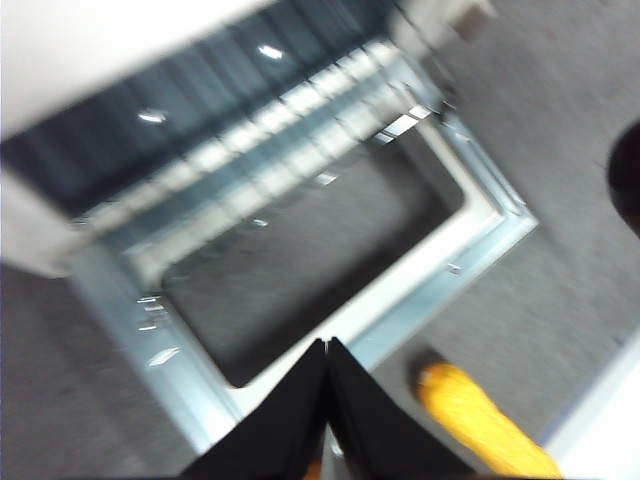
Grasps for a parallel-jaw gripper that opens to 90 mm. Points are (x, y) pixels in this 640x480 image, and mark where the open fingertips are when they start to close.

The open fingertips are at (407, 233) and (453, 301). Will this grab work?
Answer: Yes

